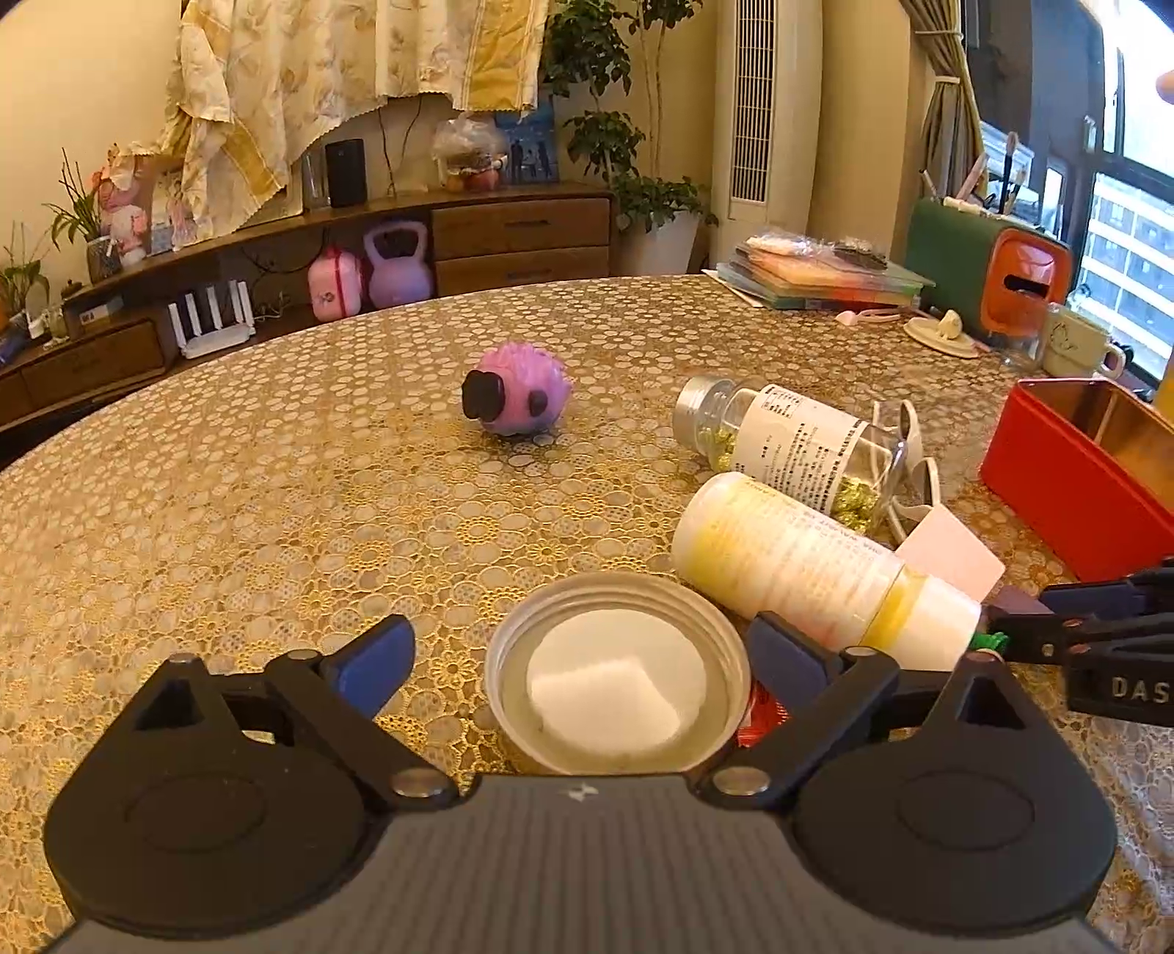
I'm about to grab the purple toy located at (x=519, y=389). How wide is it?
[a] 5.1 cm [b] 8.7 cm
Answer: a
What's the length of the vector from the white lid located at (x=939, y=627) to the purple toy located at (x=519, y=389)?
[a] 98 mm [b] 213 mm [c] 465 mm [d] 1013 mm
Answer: b
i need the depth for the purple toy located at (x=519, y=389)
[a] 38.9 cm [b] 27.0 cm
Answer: b
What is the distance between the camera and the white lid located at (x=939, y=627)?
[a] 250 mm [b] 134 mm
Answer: b
